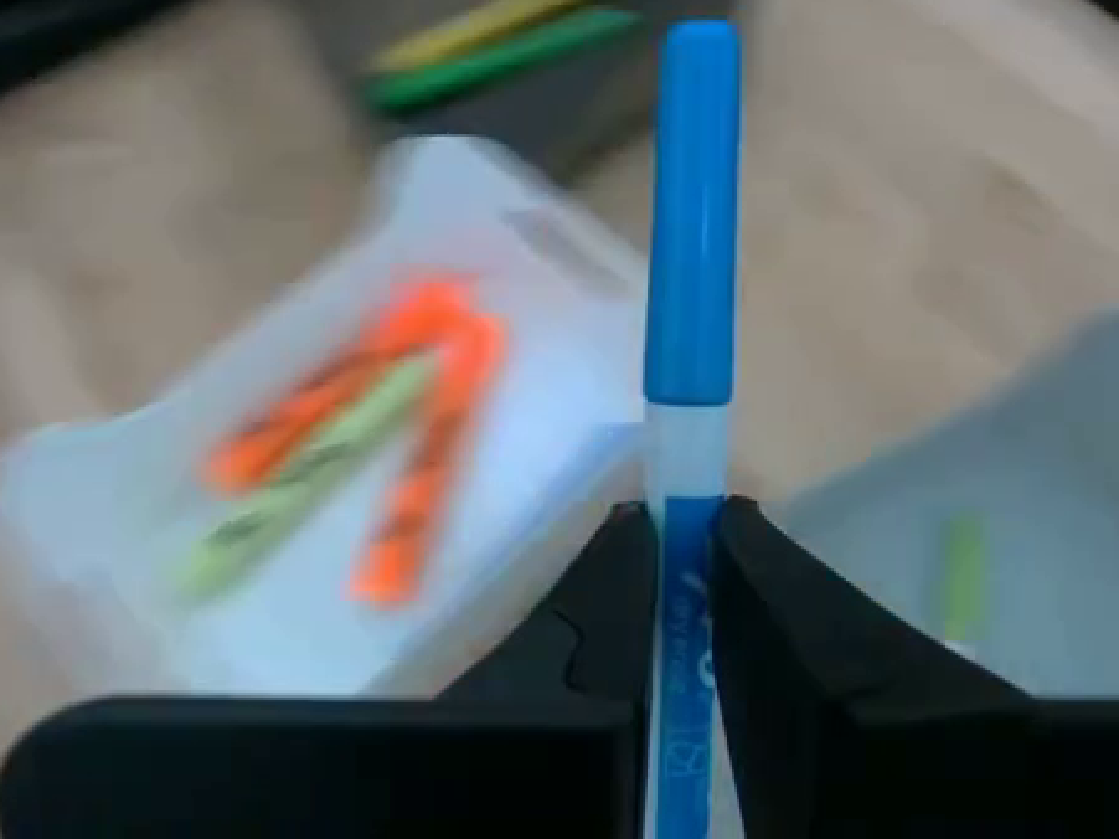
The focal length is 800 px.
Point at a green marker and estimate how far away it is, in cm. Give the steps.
Location: (271, 512)
Endpoints: (183, 593), (430, 363)
Apparent size = sqrt((430 - 183)^2 + (593 - 363)^2) = 338 px
Real size: about 12.1 cm
Distance from the camera = focal length * real size / apparent size = 800 * 12.1 / 338 = 28.6 cm
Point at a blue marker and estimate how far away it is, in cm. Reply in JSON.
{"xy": [683, 343], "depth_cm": 8.7}
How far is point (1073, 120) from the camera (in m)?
0.364
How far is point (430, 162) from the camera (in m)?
0.289
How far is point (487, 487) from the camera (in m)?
0.306
